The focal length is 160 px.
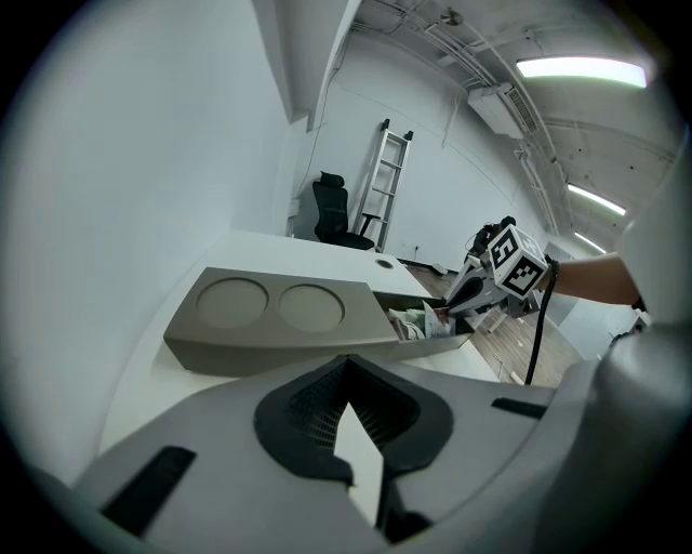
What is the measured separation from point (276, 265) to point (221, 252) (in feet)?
0.465

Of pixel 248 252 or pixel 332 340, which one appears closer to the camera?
pixel 332 340

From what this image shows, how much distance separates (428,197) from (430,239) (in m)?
0.792

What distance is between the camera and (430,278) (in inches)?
108.47

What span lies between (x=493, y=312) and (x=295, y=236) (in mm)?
3629

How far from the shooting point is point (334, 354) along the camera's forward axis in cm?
15.9

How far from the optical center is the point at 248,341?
12.6 cm

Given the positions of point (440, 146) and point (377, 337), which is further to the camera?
point (440, 146)

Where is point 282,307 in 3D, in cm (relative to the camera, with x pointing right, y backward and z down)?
(-7.2, -17.6, 3.6)

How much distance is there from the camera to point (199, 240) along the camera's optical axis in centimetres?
27.8

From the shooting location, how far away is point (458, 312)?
10.43 inches

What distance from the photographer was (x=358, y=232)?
7.065 ft

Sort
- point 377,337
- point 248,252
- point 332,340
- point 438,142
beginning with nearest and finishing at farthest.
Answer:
1. point 332,340
2. point 377,337
3. point 248,252
4. point 438,142

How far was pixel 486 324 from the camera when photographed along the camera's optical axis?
6.425 feet

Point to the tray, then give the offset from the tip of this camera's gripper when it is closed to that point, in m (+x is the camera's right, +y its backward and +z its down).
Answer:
[261,326], offset (-0.091, -0.034, -0.005)

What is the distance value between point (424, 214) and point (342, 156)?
1.589 m

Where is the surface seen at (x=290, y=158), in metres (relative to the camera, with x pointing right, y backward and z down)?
(-0.456, -1.116, -0.953)

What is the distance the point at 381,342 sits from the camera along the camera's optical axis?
0.572 ft
